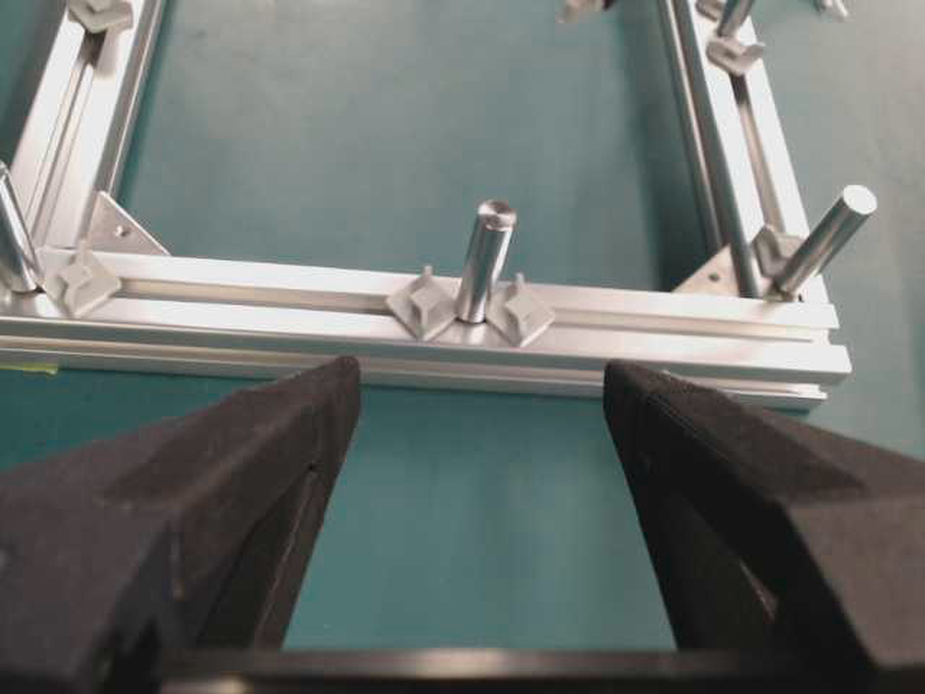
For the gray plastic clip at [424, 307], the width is 1.9 centimeters.
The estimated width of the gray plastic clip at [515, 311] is 1.9 centimeters.
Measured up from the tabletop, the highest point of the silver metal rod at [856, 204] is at 8.3 centimeters.
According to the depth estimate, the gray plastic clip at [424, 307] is 31.7 centimeters from the camera.
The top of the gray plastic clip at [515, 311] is 3.5 centimeters above the tabletop.
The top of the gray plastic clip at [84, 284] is 3.4 centimeters above the tabletop.
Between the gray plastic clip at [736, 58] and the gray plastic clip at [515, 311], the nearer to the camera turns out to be the gray plastic clip at [515, 311].
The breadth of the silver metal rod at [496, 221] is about 1.2 centimeters.
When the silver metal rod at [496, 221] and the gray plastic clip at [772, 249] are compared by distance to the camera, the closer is the silver metal rod.
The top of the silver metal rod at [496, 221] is 8.3 centimeters above the tabletop.
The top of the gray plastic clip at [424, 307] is 3.4 centimeters above the tabletop.
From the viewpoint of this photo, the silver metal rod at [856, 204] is 30.3 centimeters away.
